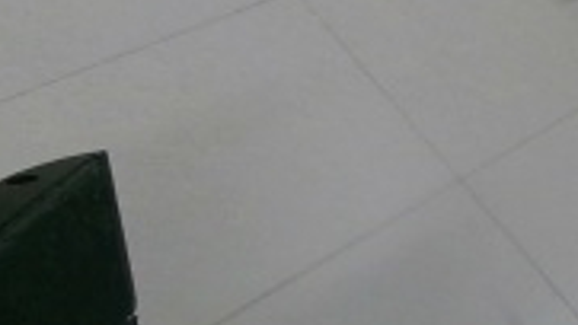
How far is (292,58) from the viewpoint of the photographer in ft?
0.775

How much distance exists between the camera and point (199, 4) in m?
0.247

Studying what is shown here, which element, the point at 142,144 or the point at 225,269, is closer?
the point at 225,269

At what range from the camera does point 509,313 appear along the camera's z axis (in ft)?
0.611

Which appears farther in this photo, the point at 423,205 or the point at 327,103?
the point at 327,103

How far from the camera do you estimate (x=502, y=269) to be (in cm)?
19.5

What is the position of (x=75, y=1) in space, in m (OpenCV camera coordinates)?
(-0.067, -0.051, 0.245)

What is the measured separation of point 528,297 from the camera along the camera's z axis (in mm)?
189

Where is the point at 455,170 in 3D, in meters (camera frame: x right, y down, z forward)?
(0.052, 0.002, 0.214)

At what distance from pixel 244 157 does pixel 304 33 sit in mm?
55

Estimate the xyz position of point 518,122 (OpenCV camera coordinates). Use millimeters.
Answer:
(77, -14, 225)

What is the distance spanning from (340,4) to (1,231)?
193mm

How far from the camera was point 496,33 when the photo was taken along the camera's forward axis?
0.813 feet

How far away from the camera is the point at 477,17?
25.2cm

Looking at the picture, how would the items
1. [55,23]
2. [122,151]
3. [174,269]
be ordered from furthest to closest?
1. [55,23]
2. [122,151]
3. [174,269]

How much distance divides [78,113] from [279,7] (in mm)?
76

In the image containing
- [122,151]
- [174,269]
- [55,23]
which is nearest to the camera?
[174,269]

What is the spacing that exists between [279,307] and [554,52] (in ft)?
0.455

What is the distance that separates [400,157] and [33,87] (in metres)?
0.111

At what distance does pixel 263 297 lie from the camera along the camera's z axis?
0.188m

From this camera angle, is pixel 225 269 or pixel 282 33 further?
pixel 282 33

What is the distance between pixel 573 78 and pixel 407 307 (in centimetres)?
11.1

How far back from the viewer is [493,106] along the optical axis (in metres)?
0.229
